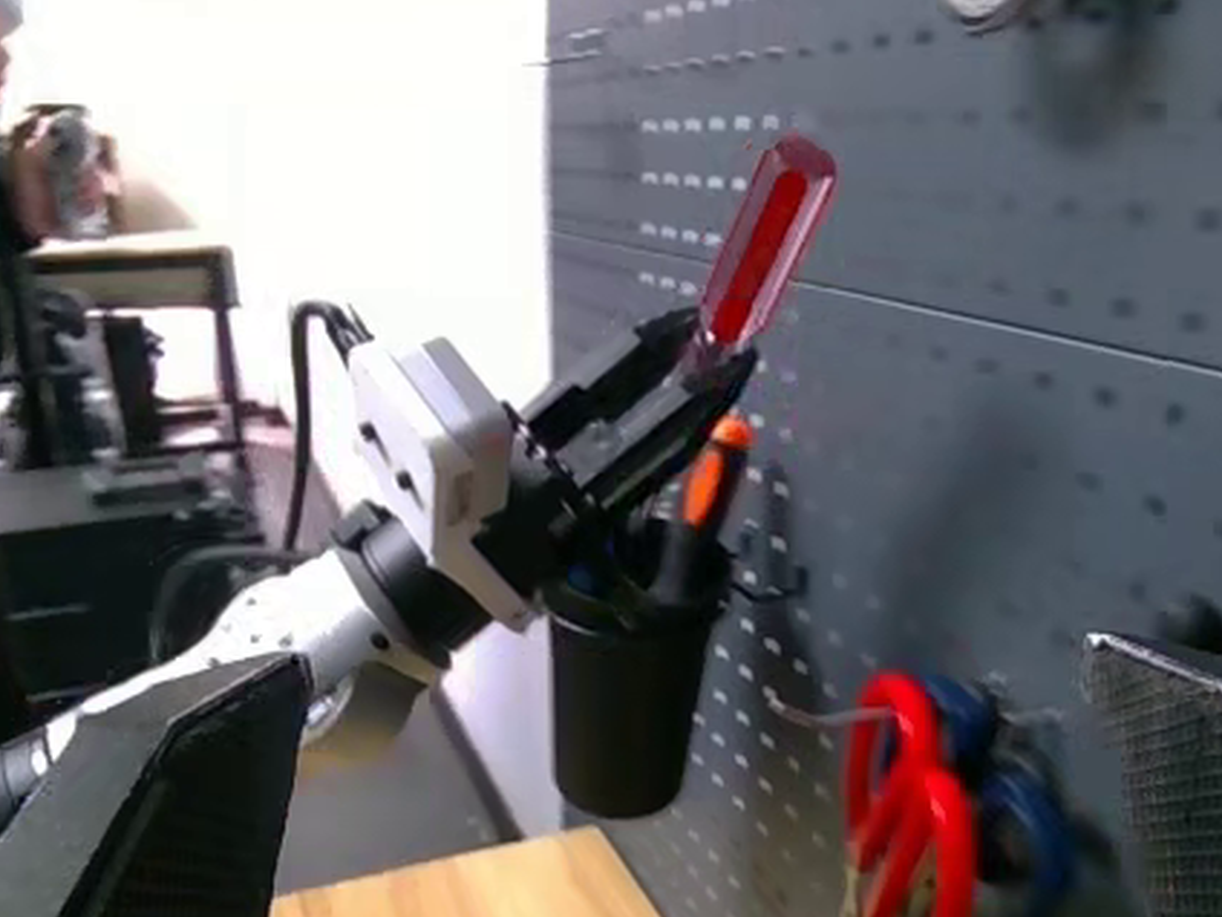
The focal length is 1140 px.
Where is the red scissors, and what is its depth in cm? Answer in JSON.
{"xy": [912, 805], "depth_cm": 33.4}
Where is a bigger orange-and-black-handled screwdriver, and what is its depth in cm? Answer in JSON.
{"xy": [713, 483], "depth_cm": 45.6}
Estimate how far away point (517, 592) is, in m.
0.36
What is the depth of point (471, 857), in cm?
76.8
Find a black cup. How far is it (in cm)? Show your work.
Pixel: (629, 653)
Edges: (554, 684), (701, 679)
Apparent span = sqrt((701 - 554)**2 + (684 - 679)**2) = 147 px
Actual span ~ 6.1 cm
Depth = focal length * actual span / apparent span = 1140 * 6.1 / 147 = 47.3 cm
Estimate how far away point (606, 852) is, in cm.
76.4
